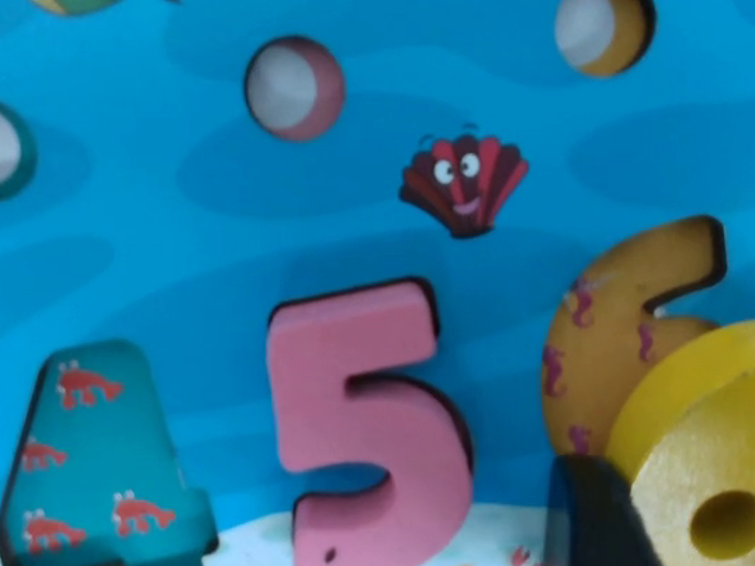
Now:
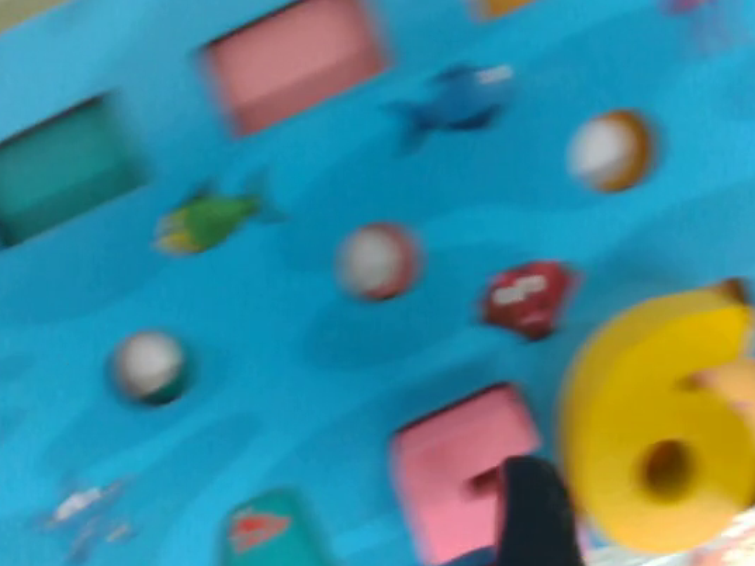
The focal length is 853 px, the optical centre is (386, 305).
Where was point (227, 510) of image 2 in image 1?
[41, 354]
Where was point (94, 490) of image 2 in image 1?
out of view
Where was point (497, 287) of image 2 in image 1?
[426, 156]
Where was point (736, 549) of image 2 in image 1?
hidden
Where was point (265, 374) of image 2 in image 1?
[124, 195]
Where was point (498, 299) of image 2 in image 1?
[425, 172]
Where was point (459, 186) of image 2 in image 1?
[415, 18]
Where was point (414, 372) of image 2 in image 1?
[308, 240]
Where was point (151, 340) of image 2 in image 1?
out of view
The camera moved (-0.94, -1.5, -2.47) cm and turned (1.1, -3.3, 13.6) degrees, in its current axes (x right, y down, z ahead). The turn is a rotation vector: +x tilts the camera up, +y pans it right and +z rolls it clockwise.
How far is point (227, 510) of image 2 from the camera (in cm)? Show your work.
Same point in image 1: (41, 354)
Lens distortion: small
With the camera's turn undone = (41, 354) rotated by (-1.1, 3.3, -13.6) degrees = (118, 442)
Disparity in x = 118 − 227 = -109 px
Pixels from centre = 118 − 386 = -268 px
Depth = (focal length × move right − pixels from centre × move ahead) / disparity = (853 × (-0.94) − (-268) × (-2.47)) / (-109) = (-801.82 − 661.96) / (-109) = -1463.78 / (-109) = 13.4 cm
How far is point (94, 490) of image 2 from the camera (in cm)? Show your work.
Same point in image 1: out of view, so can't triangulate
Depth by eye ≈ 13.6 cm
